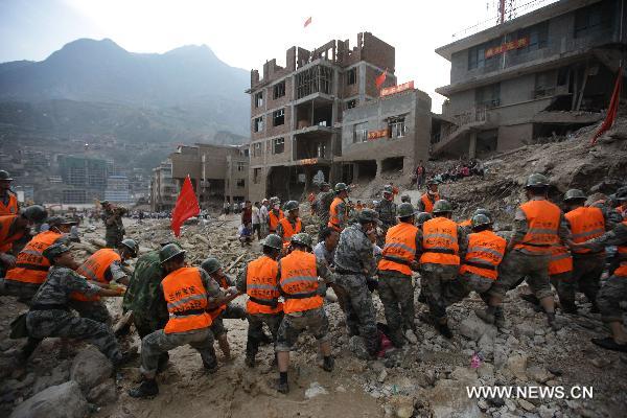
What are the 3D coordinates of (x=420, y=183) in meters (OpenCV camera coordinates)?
(5.93, -1.42, 16.28)

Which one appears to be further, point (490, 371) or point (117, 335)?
point (117, 335)

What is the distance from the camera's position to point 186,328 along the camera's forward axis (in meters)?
3.35

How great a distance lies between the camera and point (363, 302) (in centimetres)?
401

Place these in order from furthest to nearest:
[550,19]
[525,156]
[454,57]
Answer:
[454,57] → [550,19] → [525,156]

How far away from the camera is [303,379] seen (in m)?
3.76

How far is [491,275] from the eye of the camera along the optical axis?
4148 mm

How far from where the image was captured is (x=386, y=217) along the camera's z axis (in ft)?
26.7

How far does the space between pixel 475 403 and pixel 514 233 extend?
2.30m

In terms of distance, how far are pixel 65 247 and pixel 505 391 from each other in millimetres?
5669

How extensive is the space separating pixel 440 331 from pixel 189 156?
1581 inches

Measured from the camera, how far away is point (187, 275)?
3467mm

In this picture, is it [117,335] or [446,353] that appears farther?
[117,335]

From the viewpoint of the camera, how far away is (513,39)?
20.1 metres

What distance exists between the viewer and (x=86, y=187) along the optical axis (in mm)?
75812

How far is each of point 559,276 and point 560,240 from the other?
1.97ft

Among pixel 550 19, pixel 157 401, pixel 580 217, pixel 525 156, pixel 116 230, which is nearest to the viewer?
pixel 157 401

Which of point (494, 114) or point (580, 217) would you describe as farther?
point (494, 114)

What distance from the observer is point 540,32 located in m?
19.0

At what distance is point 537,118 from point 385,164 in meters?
9.40

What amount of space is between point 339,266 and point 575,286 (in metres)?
3.81

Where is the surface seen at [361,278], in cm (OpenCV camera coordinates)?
(66, 97, 409)

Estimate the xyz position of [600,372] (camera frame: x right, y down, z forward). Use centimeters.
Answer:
(336, 192, 345)
